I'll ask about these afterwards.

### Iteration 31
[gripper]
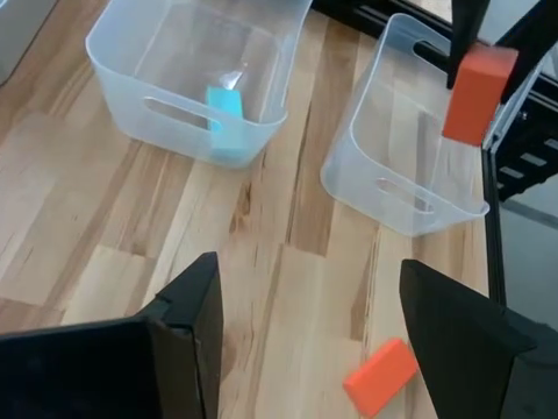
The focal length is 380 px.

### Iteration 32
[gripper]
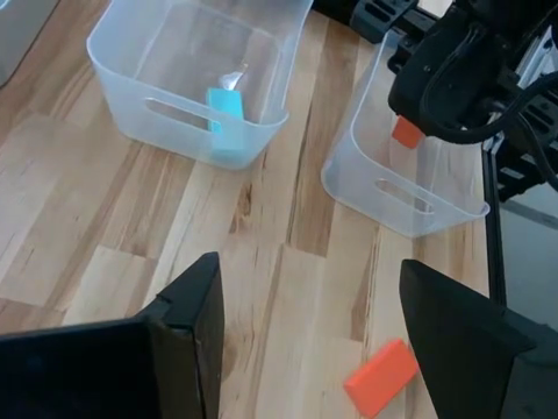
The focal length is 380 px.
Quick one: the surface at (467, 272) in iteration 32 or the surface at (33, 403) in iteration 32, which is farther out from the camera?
surface at (467, 272) in iteration 32
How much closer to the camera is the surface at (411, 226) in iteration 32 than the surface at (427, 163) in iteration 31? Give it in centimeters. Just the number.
7.0
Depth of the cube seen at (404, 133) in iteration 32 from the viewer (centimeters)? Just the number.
40.0
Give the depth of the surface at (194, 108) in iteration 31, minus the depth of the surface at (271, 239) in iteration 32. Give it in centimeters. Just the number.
-6.1
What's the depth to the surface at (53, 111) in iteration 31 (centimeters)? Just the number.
31.4
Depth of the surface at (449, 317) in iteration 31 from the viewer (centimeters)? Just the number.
7.3
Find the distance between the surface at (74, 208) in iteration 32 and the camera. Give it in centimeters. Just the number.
28.8
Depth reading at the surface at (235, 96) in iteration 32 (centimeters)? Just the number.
34.8
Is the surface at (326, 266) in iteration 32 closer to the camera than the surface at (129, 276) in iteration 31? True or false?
False
